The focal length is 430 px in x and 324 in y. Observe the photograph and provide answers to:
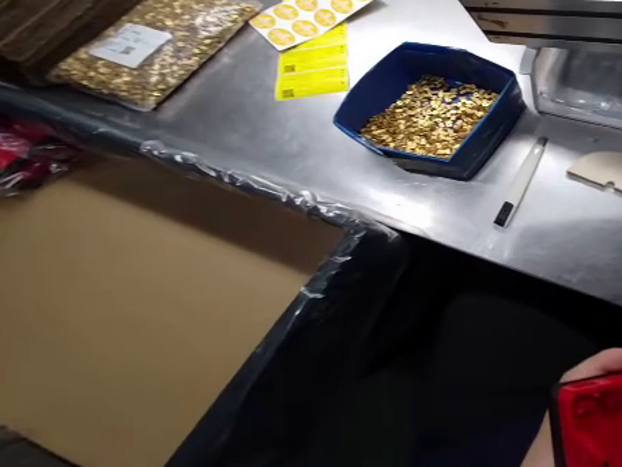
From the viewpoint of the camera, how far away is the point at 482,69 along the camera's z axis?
42.2 centimetres

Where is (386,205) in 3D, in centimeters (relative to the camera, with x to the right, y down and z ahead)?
(7.1, -3.3, 53.3)

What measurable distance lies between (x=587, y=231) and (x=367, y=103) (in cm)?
30.5

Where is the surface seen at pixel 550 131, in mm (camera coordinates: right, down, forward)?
(240, -135, 440)

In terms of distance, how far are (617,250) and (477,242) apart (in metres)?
0.148

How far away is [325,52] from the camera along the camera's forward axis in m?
0.594

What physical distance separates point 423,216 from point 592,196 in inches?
7.43

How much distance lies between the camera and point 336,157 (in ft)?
1.866

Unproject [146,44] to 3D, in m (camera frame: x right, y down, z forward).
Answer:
(-0.208, -0.317, 0.665)

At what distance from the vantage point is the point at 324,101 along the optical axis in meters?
0.572

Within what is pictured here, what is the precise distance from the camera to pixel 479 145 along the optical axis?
0.421 m

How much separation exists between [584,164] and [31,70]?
71.5 centimetres

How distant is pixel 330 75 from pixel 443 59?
0.170 metres

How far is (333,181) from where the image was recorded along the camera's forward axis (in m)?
0.567

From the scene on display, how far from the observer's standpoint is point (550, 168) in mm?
430

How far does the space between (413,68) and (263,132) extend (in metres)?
0.208

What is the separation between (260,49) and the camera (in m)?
0.648

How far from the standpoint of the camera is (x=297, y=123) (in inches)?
23.06
